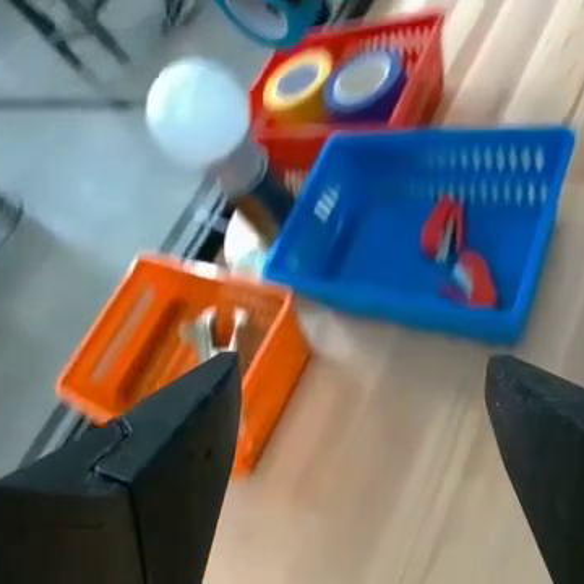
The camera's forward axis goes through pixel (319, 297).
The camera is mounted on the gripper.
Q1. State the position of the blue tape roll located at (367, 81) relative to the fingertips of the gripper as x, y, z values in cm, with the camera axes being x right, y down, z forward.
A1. (2.5, -17.2, 26.2)

